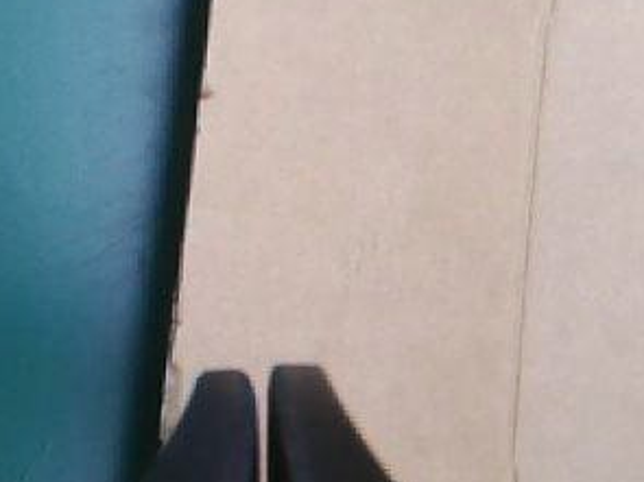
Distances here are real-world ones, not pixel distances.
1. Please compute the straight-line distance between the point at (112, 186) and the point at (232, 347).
about 49 mm
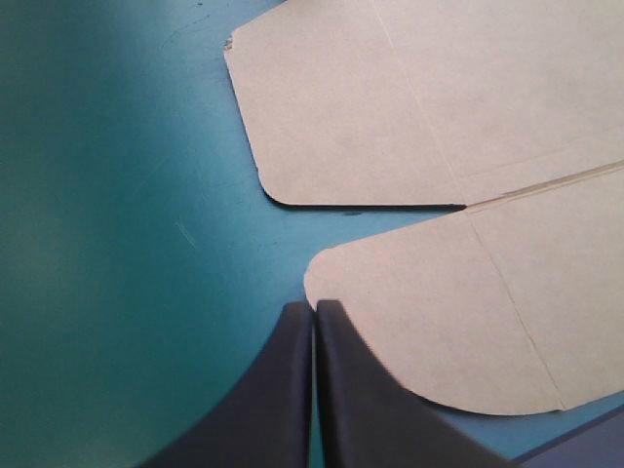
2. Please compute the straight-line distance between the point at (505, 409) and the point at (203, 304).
about 142 mm
